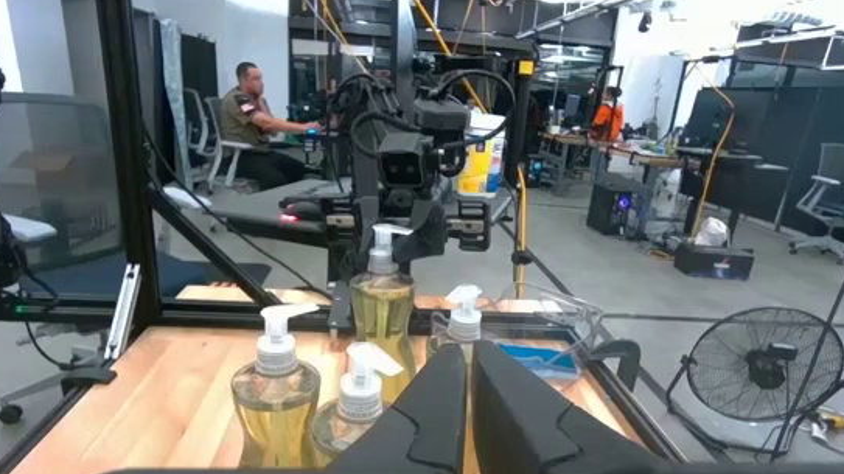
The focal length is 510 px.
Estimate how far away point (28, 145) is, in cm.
168.7
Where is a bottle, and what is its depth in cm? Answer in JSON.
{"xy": [275, 384], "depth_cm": 35.0}
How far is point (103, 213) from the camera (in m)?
1.93
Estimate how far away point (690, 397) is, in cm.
235.4
